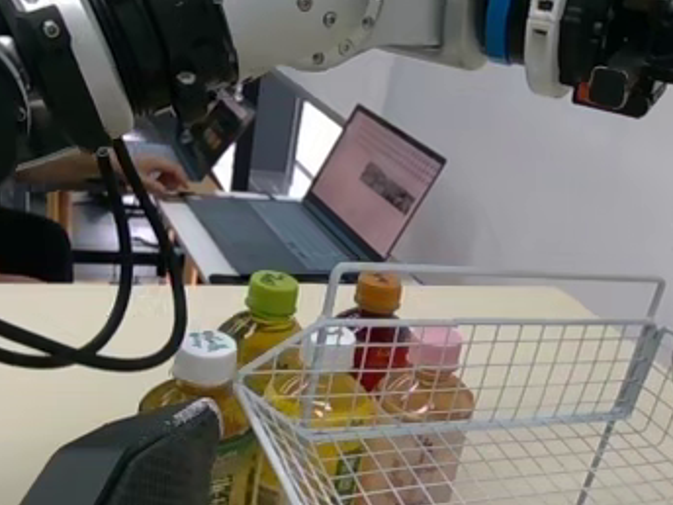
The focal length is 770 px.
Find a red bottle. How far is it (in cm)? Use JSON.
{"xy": [378, 290], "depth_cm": 44.8}
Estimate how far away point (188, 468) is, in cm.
8.8
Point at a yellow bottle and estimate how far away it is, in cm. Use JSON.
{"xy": [339, 402], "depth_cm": 39.4}
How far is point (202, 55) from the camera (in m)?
0.257
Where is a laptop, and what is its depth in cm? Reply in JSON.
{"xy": [378, 173], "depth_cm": 111.0}
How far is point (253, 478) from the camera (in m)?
0.373
